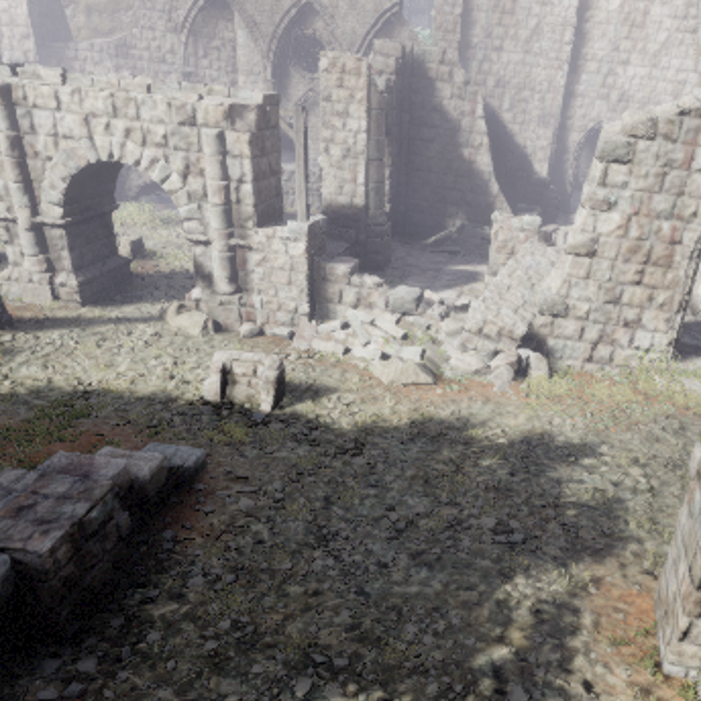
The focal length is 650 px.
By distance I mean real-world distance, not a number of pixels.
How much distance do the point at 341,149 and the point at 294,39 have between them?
17.0 meters

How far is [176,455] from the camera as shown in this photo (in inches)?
399

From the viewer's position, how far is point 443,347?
15.1 m

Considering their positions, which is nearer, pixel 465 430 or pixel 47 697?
pixel 47 697

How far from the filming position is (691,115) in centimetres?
1249

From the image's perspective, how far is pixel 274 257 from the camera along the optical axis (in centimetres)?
1594

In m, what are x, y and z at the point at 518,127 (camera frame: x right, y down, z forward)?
(8.21, -10.38, 32.18)

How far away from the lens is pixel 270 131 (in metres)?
16.7

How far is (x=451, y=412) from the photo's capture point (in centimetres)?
1234

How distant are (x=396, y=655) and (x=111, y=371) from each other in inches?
383

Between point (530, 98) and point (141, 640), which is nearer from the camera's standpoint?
point (141, 640)

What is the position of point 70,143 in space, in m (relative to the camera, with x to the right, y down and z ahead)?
(-5.85, -4.26, 16.52)

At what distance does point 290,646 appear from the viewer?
6604 mm

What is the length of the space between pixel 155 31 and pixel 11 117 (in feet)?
66.2

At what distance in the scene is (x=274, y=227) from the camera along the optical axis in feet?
51.9

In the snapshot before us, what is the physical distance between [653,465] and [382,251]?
38.1 ft

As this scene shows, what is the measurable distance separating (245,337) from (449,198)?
11302mm

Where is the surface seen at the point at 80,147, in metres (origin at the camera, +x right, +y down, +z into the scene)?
(-5.61, -4.16, 16.39)

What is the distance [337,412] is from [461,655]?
636 centimetres

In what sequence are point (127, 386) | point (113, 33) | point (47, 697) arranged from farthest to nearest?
point (113, 33), point (127, 386), point (47, 697)

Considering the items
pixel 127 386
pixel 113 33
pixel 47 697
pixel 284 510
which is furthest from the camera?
pixel 113 33

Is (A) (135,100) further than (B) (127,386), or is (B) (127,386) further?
(A) (135,100)

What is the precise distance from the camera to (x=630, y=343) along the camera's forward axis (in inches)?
559
